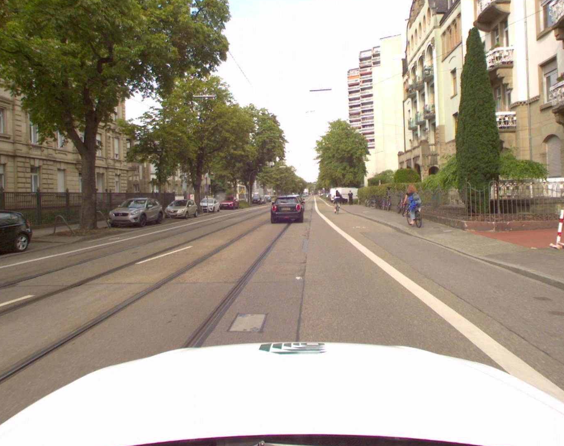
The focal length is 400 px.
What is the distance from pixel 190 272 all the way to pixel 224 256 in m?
1.94

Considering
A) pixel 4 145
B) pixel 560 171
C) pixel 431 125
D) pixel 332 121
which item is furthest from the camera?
pixel 332 121

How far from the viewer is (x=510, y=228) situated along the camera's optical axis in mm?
13133

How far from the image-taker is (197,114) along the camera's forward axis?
33.0 meters

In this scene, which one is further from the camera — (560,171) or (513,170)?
(560,171)

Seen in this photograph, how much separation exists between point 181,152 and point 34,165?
429 inches

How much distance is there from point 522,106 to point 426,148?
1310cm

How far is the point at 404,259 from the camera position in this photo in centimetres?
906

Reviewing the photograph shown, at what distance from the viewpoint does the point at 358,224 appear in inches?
745

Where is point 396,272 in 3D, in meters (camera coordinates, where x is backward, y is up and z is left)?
(-7.57, -0.90, -2.15)

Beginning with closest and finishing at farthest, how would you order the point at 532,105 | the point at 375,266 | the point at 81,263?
the point at 375,266
the point at 81,263
the point at 532,105

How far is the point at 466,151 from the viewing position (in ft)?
48.5

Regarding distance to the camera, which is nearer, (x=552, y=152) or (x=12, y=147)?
(x=552, y=152)

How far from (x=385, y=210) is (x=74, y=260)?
21.9m

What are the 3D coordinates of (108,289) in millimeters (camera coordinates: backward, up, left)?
(-6833, -1076, 2897)

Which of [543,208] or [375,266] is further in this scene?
[543,208]

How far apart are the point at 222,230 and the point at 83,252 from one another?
687 cm

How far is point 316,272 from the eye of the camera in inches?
304

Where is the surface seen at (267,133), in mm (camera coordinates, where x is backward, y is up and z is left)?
(-60053, 13543, 2129)

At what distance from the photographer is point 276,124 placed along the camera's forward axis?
60927mm

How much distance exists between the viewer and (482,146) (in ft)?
47.4

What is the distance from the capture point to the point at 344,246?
37.1 ft

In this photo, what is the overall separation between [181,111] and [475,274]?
99.0 ft
